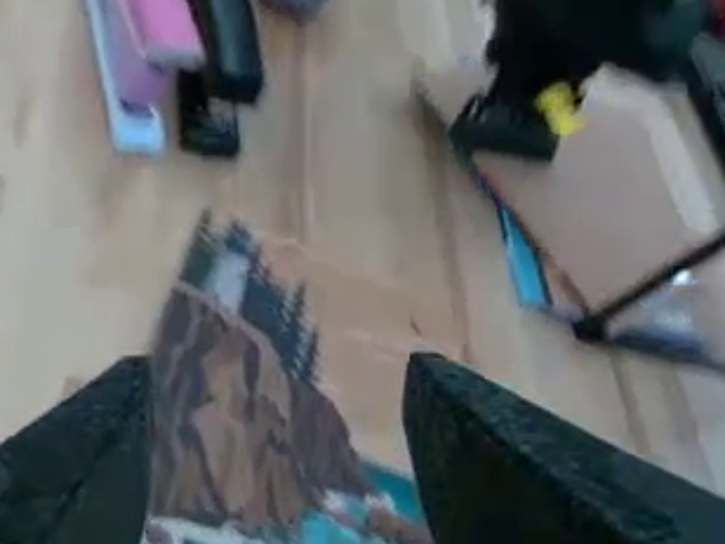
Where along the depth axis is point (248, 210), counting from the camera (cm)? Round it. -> 43 centimetres
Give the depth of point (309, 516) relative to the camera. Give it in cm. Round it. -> 35 centimetres
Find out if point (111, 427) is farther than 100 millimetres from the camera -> no
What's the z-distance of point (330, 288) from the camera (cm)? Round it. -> 43 centimetres
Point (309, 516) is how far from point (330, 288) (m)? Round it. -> 0.13 metres
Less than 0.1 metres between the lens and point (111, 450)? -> yes
